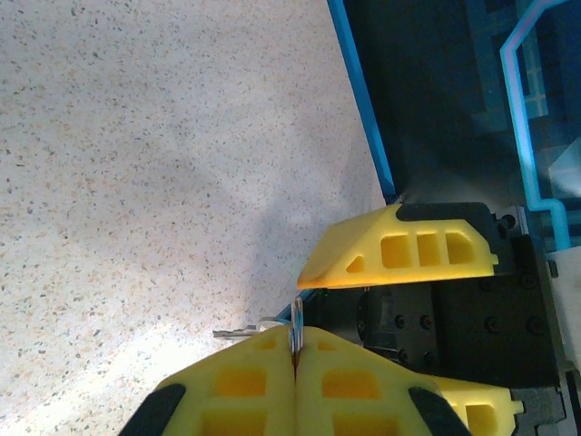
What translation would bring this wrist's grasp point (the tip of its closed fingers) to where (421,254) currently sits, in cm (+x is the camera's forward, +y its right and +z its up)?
(2.4, 4.2, 2.2)

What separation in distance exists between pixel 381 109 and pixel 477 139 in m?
0.165

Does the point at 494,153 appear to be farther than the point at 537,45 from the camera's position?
Yes

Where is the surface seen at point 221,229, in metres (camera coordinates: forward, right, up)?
(0.346, -0.067, -0.012)

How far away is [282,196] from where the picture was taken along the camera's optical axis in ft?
1.367

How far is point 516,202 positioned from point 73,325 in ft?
1.995

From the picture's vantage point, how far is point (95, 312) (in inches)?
10.00

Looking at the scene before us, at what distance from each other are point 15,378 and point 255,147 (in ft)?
0.922

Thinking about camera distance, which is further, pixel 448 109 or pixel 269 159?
pixel 448 109

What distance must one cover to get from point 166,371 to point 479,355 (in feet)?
0.799

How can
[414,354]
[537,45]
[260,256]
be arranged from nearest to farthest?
1. [414,354]
2. [260,256]
3. [537,45]

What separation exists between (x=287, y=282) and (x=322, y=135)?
0.211 metres

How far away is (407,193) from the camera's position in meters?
0.659

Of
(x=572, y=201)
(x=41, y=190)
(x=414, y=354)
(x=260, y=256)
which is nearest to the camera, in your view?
(x=414, y=354)

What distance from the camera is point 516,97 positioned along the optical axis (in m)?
0.503

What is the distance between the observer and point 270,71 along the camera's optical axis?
42.2cm

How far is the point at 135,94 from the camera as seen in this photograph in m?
0.293

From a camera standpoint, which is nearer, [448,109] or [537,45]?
[537,45]

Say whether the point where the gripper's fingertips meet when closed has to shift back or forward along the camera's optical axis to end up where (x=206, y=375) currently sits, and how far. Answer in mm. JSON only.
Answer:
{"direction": "back", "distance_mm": 27}

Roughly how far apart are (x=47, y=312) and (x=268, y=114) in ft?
0.949

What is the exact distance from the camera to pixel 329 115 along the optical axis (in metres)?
0.507

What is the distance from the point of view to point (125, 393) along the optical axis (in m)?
0.264

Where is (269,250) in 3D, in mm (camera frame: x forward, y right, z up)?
(391, -24, -36)

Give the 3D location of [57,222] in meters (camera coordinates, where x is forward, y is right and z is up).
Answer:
(0.242, -0.161, -0.003)

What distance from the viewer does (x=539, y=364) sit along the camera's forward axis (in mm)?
121

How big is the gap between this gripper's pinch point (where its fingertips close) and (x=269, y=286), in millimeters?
296

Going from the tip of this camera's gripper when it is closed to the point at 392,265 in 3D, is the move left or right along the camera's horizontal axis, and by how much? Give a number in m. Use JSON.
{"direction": "right", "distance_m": 0.032}
